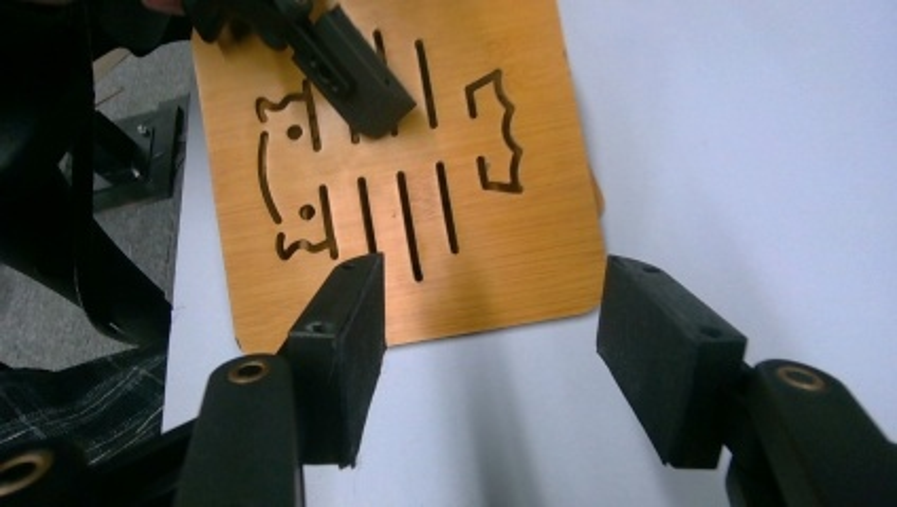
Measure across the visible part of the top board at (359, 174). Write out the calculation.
Real size ≈ 14.0 cm
Edges: (216, 196), (582, 140)
Size in pixels = sqrt((582 - 216)^2 + (196 - 140)^2) = 370 px
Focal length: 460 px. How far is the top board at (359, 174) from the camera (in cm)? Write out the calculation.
Depth = focal length * real size / size in pixels = 460 * 14.0 / 370 = 17.4 cm
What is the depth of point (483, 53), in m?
0.169
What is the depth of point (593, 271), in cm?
16.4
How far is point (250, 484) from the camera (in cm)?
4.8
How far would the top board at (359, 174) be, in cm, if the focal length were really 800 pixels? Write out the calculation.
Depth = focal length * real size / size in pixels = 800 * 14.0 / 370 = 30.3 cm
